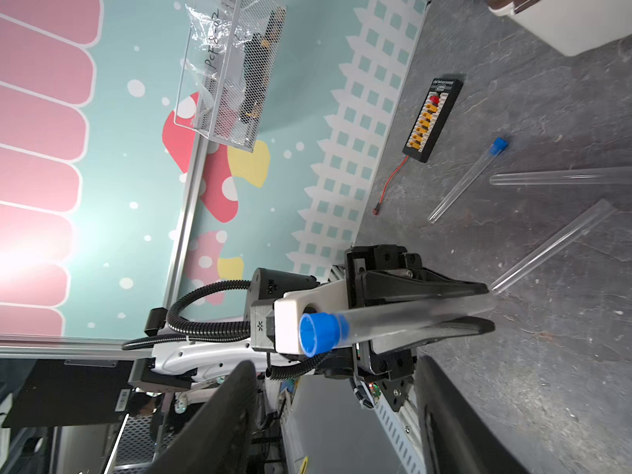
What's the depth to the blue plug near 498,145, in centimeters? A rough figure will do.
The camera is 36cm from the blue plug near 498,145.
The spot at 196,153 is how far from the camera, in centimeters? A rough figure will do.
I'd estimate 61cm.
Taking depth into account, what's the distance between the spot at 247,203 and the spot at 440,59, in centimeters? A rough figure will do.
53cm
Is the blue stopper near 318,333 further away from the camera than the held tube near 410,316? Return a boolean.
false
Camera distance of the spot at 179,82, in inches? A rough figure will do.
The camera is 23in from the spot at 179,82.
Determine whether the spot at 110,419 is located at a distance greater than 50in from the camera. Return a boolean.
false
